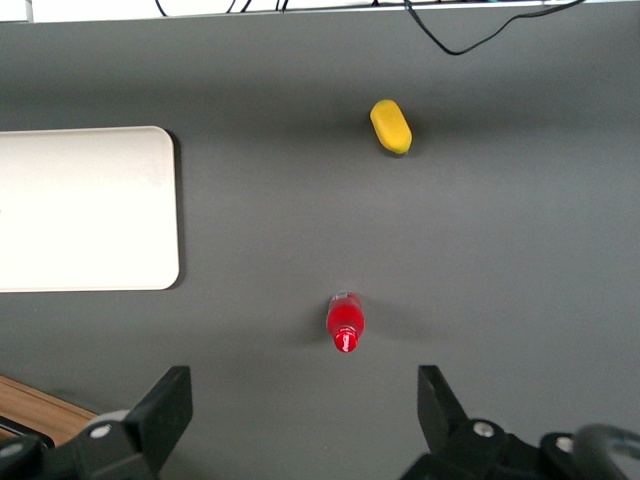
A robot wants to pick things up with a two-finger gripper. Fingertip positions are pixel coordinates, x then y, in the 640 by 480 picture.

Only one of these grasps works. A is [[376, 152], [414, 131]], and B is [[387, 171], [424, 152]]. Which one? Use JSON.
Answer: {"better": "A", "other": "misses"}

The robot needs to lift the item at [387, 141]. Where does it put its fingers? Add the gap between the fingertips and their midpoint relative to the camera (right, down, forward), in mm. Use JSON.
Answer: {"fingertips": [[371, 139], [407, 120]], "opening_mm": 63, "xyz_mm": [100, -170, 596]}

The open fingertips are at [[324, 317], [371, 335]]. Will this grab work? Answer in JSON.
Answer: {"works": true}

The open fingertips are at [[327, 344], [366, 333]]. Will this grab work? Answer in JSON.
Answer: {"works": true}

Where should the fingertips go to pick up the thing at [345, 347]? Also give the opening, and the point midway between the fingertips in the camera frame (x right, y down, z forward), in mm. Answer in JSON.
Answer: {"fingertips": [[326, 345], [366, 323]], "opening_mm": 58, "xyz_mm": [27, 118, 482]}

